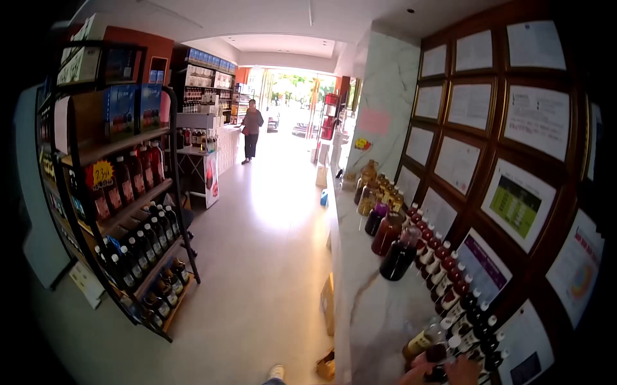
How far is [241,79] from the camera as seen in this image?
4.341 meters

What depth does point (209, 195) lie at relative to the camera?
7.869 ft

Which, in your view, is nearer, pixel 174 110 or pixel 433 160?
pixel 174 110

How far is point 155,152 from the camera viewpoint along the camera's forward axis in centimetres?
86.4

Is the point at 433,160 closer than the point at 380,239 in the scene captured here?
No

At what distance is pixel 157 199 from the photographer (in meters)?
1.377

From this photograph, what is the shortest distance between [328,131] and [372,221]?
3372mm

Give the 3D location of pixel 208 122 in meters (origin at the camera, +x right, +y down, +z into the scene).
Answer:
(-1.162, -0.752, 2.027)

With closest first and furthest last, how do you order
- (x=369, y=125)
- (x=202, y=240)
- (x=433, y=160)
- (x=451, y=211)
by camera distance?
(x=451, y=211), (x=433, y=160), (x=369, y=125), (x=202, y=240)

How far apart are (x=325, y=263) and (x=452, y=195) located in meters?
1.657

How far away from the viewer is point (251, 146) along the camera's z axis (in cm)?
416.9

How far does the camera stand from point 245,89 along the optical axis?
15.630ft

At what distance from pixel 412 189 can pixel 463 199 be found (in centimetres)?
59.3

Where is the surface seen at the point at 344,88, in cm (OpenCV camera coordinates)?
(78.7, -211.1, 382.3)

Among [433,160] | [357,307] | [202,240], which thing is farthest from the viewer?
[202,240]

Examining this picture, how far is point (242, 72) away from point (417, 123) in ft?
15.050

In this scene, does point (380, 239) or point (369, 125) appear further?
point (369, 125)

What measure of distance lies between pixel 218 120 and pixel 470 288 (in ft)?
11.712

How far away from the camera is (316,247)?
2255 millimetres

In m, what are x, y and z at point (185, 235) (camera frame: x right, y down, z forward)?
(-0.877, 0.347, 1.192)

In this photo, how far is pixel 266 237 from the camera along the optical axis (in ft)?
6.959

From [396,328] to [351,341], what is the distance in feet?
0.660

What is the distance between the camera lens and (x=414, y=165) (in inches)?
56.51
